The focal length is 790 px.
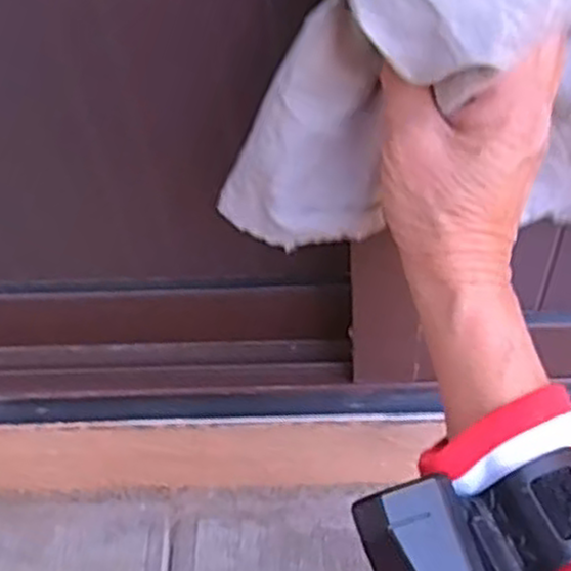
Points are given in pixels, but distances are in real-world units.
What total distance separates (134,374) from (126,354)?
18 mm

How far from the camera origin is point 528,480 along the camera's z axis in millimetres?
276

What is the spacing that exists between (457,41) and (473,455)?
14.7 cm

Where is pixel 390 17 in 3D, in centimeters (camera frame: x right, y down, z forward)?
(3.6, -9.3, 27.1)

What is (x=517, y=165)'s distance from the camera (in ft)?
1.00

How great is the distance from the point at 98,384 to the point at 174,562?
0.585ft

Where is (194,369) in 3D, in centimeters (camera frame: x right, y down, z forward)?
(-6.9, 6.5, 61.3)

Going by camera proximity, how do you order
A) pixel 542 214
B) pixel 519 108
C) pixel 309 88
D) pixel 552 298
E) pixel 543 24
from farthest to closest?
1. pixel 552 298
2. pixel 542 214
3. pixel 309 88
4. pixel 519 108
5. pixel 543 24

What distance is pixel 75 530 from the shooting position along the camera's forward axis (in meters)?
0.70

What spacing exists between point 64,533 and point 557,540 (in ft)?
1.77

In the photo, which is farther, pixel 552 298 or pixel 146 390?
pixel 146 390

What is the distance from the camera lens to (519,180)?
0.31 meters

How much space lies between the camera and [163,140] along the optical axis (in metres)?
0.49

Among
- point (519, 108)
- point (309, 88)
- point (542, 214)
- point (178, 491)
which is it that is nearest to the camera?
point (519, 108)

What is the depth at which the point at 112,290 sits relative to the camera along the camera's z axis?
583 millimetres

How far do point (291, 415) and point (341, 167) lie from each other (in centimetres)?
28.0

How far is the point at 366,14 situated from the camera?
27.3cm

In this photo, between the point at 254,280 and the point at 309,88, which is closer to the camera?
the point at 309,88

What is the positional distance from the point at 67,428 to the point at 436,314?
1.277ft

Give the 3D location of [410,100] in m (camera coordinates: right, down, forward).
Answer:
(0.051, -0.075, 0.318)

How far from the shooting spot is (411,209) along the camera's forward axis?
0.31 meters

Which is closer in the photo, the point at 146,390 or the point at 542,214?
the point at 542,214

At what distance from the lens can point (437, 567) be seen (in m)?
0.26
